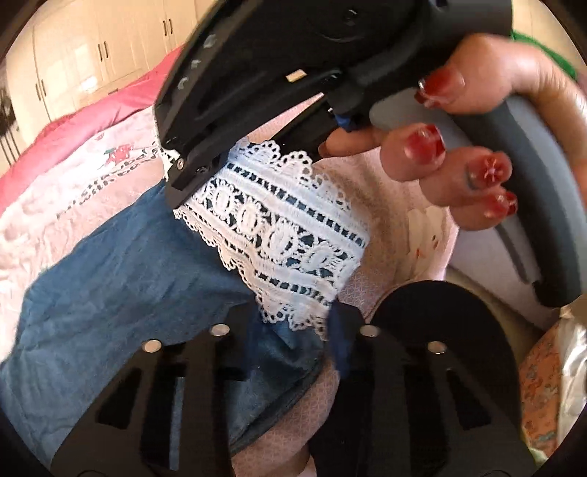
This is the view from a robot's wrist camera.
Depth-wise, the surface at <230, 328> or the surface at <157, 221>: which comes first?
Of the surface at <230, 328> and the surface at <157, 221>, the lower depth value goes to the surface at <230, 328>.

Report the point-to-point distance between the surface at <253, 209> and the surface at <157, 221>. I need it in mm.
Measured in 3D, the distance from the surface at <253, 209> to the surface at <157, 221> is 100 millimeters.

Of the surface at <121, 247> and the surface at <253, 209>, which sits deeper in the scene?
Between the surface at <121, 247> and the surface at <253, 209>, the more distant from the lens is the surface at <121, 247>.

